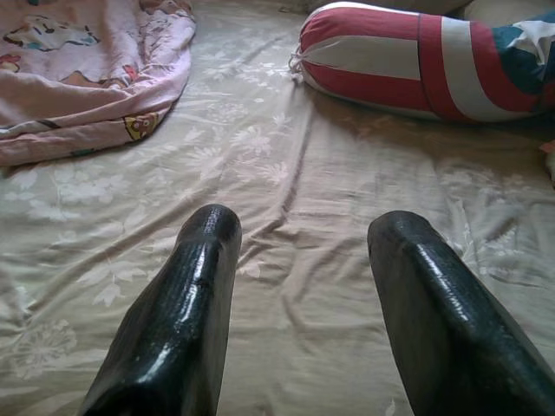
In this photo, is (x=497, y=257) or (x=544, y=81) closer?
(x=497, y=257)

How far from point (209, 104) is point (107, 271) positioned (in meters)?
0.438

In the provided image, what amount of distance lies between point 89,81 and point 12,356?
542 mm

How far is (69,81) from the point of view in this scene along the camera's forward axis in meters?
0.686

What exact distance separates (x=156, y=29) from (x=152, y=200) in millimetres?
576

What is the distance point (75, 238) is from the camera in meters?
0.461

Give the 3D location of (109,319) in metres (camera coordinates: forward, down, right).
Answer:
(0.394, 0.126, -0.192)

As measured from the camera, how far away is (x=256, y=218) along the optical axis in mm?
526

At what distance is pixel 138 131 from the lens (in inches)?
24.33

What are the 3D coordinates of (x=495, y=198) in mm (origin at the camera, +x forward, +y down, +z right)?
(634, -18, 397)

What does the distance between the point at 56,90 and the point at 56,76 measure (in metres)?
0.182

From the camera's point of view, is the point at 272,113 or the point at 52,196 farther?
the point at 272,113

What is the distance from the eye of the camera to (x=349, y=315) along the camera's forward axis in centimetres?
43.5

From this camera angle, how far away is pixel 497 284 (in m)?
0.491

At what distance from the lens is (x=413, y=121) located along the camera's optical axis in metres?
0.789

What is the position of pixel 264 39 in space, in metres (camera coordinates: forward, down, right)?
(1.040, -0.508, -0.043)

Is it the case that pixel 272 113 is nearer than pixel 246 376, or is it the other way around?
pixel 246 376

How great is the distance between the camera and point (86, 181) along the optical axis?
1.744ft

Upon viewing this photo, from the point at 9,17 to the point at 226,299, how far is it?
44.34 inches

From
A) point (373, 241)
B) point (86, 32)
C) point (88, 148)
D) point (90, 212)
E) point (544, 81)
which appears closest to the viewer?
point (373, 241)

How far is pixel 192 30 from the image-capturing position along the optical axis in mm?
935

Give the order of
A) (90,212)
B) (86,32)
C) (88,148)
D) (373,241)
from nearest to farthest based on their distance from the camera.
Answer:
1. (373,241)
2. (90,212)
3. (88,148)
4. (86,32)

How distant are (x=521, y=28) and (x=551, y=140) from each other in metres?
0.252
